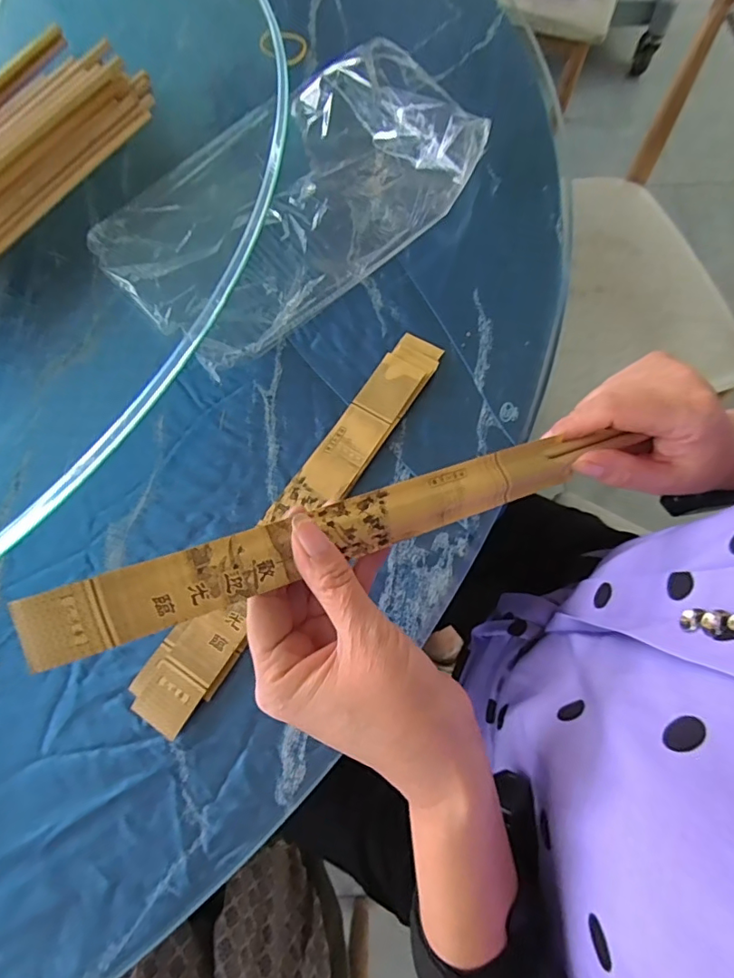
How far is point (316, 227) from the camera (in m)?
0.358
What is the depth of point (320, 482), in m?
0.311
